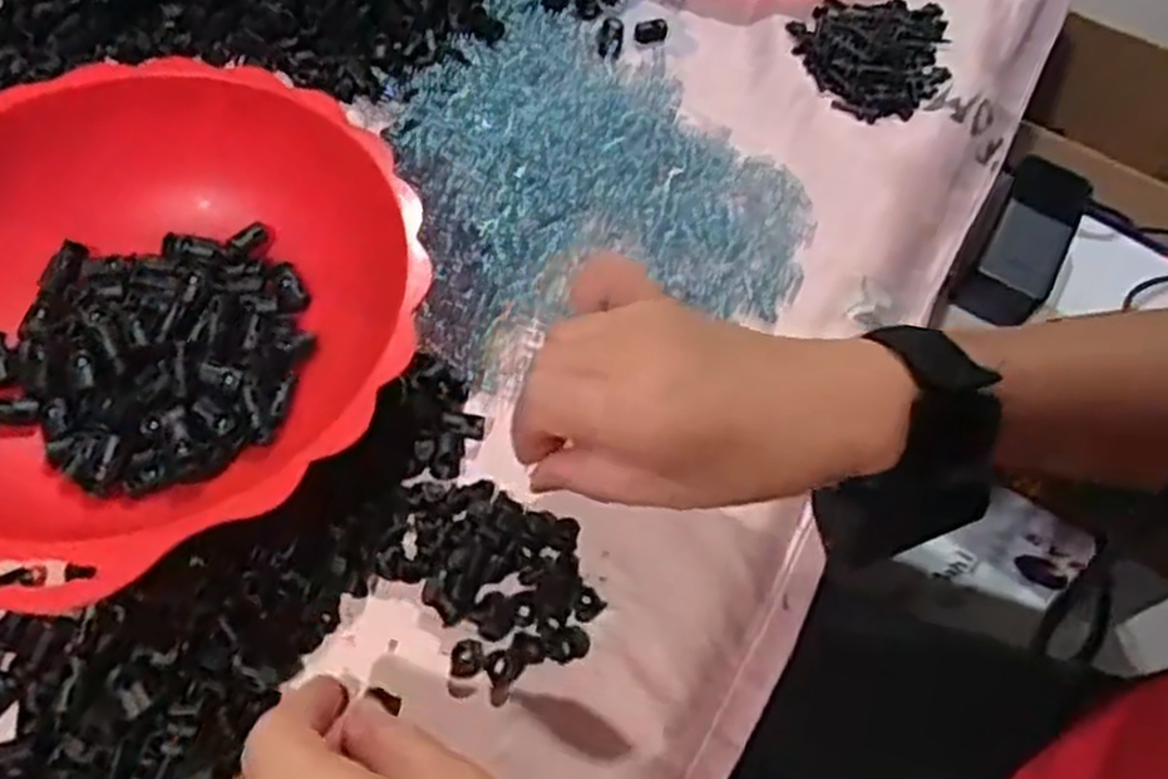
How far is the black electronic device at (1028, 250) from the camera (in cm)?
72.3
